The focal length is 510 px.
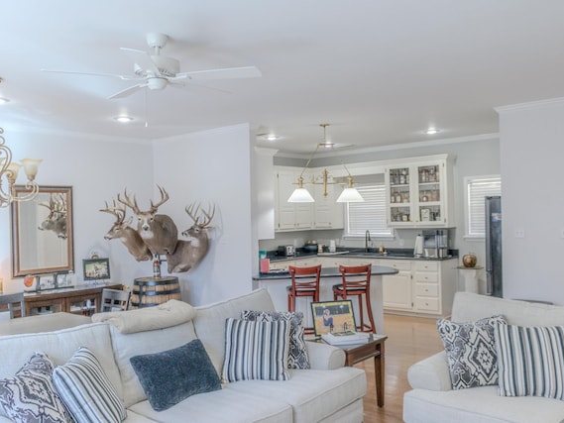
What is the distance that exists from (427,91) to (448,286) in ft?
12.2

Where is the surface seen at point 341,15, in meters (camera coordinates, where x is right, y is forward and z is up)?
(0.32, 2.76, 1.06)

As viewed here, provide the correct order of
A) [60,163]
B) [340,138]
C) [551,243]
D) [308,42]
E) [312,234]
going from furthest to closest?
[312,234] → [340,138] → [60,163] → [551,243] → [308,42]

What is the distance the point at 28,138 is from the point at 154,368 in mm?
3961

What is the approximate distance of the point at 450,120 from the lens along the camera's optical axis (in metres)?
5.99

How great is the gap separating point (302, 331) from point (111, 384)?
1372mm

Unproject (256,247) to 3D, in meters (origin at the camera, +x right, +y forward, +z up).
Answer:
(-0.30, 5.84, -0.41)

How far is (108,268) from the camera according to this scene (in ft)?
20.0

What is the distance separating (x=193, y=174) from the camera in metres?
6.35

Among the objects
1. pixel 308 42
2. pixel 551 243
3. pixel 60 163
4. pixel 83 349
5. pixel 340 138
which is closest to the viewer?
pixel 83 349

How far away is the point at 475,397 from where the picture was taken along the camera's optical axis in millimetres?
2869

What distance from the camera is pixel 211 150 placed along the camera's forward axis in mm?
6200

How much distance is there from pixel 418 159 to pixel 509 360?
4959 millimetres

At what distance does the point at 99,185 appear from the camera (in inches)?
248

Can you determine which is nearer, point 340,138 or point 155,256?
point 155,256

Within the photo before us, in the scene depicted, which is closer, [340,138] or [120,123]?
[120,123]

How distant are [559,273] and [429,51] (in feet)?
9.25

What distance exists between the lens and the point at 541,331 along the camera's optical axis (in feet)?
9.88

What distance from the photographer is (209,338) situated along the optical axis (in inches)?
130

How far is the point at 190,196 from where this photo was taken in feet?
21.0

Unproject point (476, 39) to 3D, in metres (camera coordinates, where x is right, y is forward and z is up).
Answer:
(1.21, 3.20, 1.07)

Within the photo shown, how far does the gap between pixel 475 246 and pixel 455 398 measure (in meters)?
4.93

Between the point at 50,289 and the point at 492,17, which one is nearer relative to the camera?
the point at 492,17
